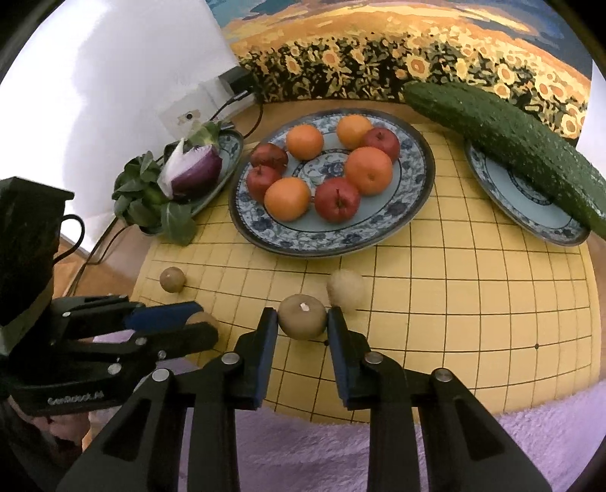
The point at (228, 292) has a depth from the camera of 6.9 in.
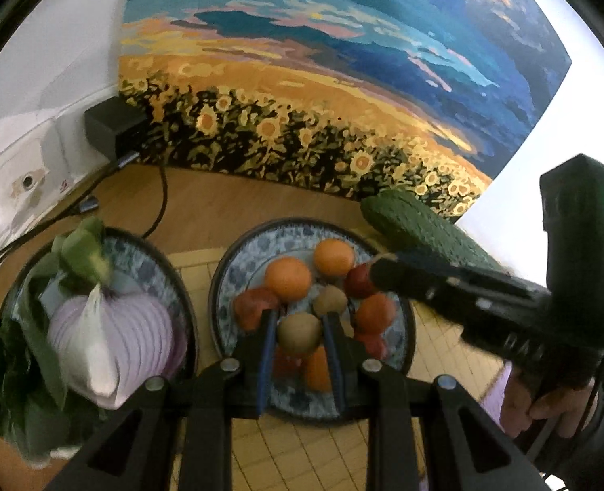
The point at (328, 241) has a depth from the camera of 8.2 in.
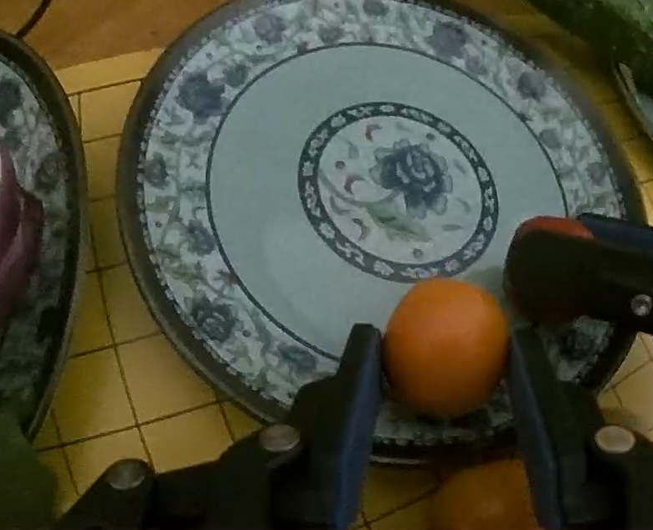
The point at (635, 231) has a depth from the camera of 5.2 in.
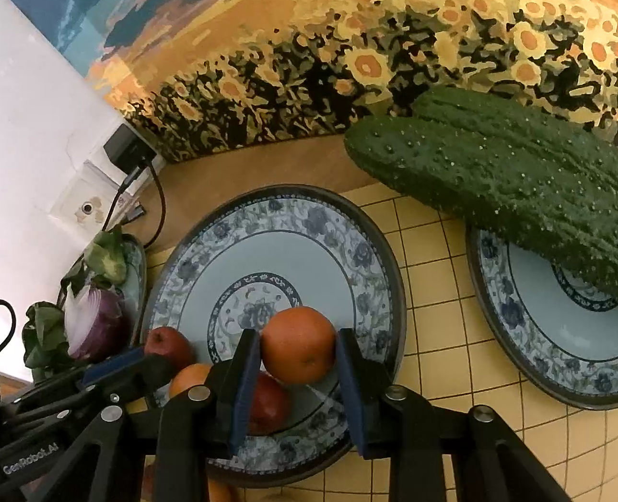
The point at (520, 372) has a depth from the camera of 3.9 in.
